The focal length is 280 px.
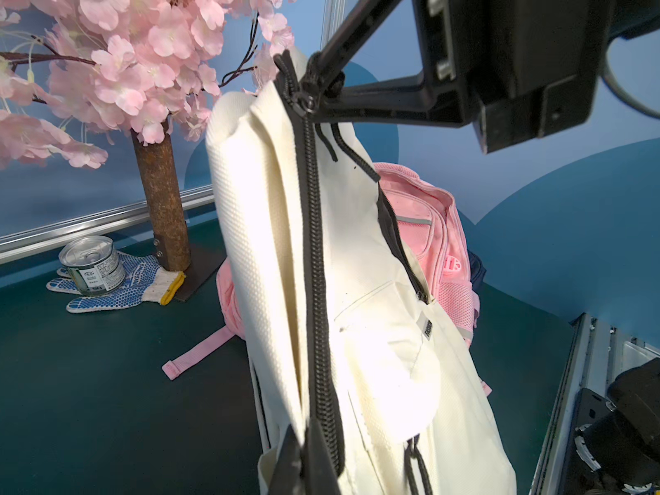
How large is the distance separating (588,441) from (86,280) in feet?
2.316

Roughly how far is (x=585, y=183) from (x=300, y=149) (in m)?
0.605

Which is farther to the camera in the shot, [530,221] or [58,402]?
[530,221]

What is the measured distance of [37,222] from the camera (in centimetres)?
40.7

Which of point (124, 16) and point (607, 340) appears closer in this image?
point (124, 16)

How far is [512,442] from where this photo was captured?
0.353 m

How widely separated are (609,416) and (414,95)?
0.463 m

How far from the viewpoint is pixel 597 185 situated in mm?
512

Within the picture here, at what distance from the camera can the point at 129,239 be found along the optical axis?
50.1 cm

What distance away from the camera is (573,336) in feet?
1.714

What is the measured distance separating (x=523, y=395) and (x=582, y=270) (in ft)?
0.945

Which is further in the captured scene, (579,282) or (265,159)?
(579,282)

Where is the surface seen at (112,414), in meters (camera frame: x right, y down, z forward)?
(-0.247, 0.177, 0.283)

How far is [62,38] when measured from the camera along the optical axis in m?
0.220

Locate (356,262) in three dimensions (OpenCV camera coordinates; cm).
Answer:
(1.4, 0.9, 16.3)

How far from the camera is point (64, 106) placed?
0.846 feet

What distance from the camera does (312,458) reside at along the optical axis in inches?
2.80
